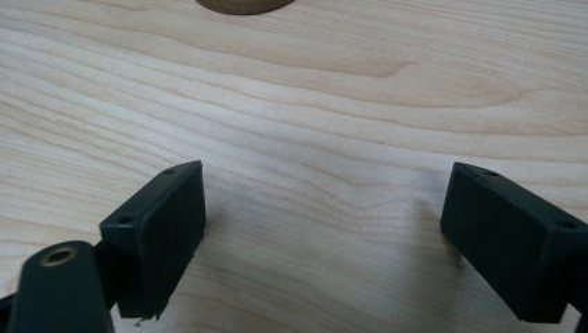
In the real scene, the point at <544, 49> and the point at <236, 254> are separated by 6.4 inches, point to point.
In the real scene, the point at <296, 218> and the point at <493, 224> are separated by 2.2 inches, point to point.
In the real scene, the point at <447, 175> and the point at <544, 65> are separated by 3.0 inches, point to point.
